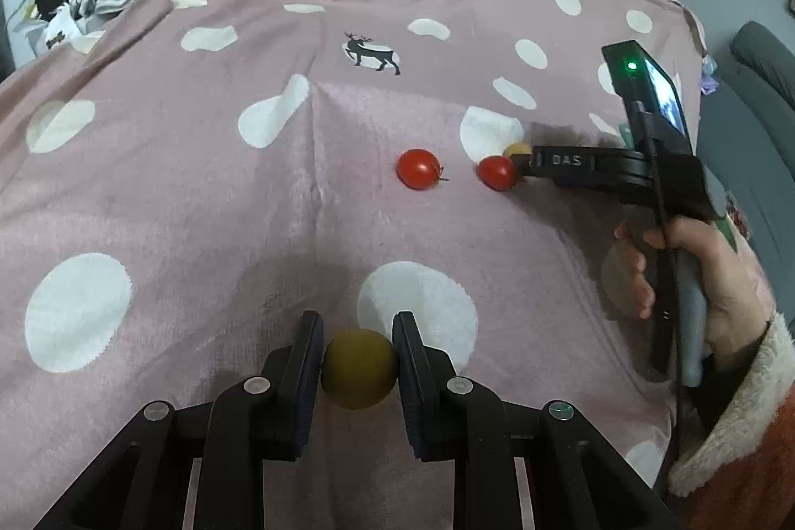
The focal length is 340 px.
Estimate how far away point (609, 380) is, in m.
0.16
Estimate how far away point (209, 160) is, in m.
0.20
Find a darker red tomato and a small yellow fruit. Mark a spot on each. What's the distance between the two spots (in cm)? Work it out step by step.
Darker red tomato: pixel (417, 169), depth ≈ 21.8 cm
Small yellow fruit: pixel (359, 368), depth ≈ 10.6 cm
Gap in the image plane ≈ 9.4 cm
Depth gap = 21.8 − 10.6 = 11.2 cm
Distance = √(gap in the image plane² + depth gap²) = √(9.4² + 11.2²) = 14.6 cm
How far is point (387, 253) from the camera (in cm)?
19.2
